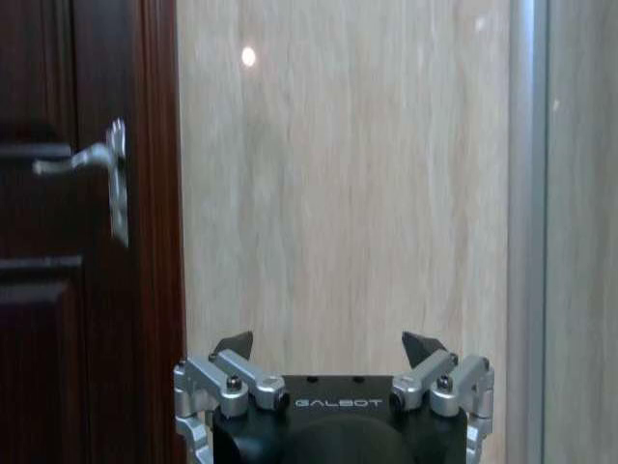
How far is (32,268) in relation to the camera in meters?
0.466

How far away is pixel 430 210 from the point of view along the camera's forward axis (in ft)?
1.530

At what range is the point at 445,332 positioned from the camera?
0.472 meters

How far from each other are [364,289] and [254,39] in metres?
0.311

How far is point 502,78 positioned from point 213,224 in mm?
453

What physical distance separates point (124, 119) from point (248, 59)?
0.661ft

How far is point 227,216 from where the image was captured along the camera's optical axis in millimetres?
445

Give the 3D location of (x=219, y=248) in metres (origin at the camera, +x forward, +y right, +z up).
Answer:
(0.445, -0.132, -0.014)

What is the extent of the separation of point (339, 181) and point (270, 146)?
10.5 cm

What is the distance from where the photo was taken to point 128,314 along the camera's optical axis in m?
0.481

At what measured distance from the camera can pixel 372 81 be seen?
1.495ft

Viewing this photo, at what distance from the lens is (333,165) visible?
0.455 metres

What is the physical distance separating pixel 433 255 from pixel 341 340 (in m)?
0.166

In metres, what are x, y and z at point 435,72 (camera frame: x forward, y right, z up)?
(0.461, 0.179, 0.180)

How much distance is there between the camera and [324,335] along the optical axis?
0.458 meters

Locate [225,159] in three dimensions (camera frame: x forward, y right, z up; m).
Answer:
(0.443, -0.123, 0.080)

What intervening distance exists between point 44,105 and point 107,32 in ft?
0.404

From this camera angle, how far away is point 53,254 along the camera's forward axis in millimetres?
469
